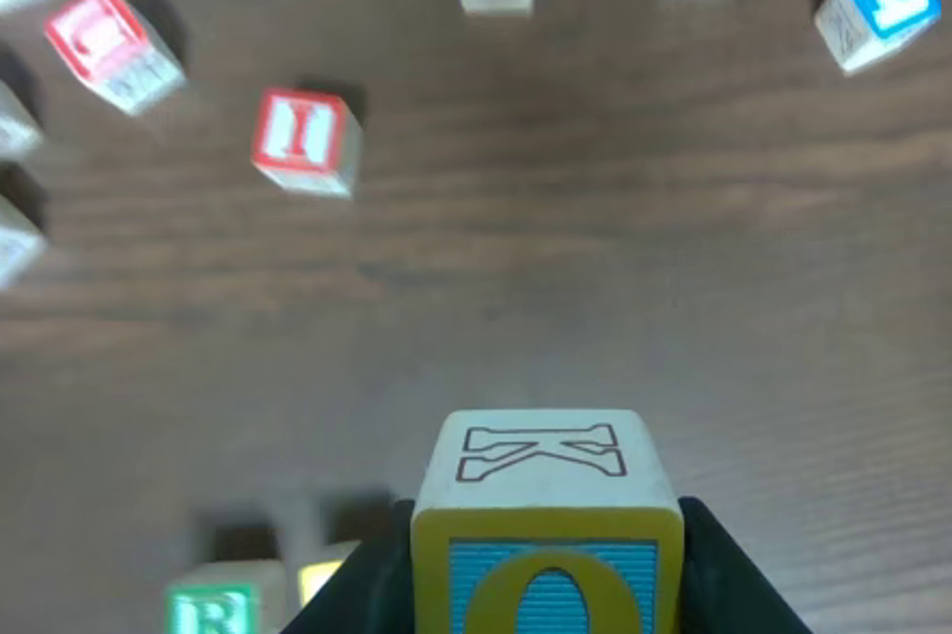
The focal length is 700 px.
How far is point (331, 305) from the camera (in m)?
0.28
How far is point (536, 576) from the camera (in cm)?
7.3
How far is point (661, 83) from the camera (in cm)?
29.5
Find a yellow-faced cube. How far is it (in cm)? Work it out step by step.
Pixel: (549, 525)
Edges: (413, 546), (683, 546)
Size in the image = 683 − 413 = 270 px
Actual size ≈ 2.8 cm
Depth = focal length × actual size ÷ size in the image = 700 × 2.8 ÷ 270 = 7.3 cm
